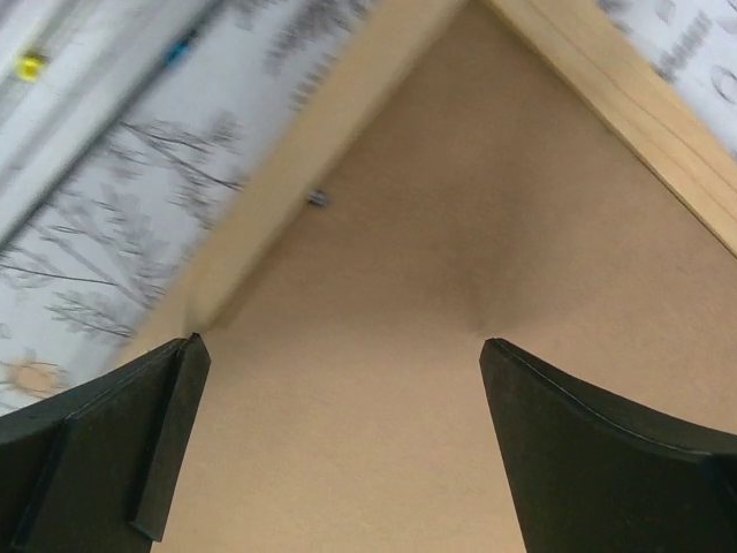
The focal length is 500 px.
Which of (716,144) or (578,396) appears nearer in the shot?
(578,396)

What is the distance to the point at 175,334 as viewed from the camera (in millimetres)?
160

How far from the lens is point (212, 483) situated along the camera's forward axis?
18.6 cm

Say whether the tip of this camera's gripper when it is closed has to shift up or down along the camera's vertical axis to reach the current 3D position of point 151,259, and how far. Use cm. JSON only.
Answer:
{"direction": "up", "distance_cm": 2.6}

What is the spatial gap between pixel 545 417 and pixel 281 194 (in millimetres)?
94

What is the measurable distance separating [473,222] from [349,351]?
0.06 m

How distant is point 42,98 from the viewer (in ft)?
0.58

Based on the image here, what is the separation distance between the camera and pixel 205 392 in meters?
0.17

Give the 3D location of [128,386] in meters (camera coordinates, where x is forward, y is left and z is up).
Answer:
(0.098, 0.049, -0.022)

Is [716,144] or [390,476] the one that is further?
[390,476]

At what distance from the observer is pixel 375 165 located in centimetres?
14.6

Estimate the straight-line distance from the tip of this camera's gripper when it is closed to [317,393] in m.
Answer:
0.03

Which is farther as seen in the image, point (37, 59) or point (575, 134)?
point (37, 59)

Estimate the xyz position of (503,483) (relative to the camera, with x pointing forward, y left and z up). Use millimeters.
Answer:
(192, -52, -80)

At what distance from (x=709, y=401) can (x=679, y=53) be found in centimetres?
12.4

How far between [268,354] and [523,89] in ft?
0.37

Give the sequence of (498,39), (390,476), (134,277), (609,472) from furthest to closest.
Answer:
(390,476) > (134,277) > (498,39) > (609,472)

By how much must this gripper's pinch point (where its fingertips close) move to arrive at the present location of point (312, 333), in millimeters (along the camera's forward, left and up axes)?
(17, 10, 1)

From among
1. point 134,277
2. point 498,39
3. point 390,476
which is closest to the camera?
point 498,39

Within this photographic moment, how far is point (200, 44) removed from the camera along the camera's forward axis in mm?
130

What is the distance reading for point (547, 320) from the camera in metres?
0.17

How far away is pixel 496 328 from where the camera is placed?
170 mm

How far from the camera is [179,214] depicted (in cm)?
14.8

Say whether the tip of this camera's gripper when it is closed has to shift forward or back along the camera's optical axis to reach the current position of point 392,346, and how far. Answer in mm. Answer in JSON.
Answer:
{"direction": "forward", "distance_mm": 20}

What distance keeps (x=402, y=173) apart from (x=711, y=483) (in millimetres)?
109

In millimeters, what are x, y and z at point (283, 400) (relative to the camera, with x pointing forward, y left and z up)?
(174, 30, -44)

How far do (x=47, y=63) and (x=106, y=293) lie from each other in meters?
0.09
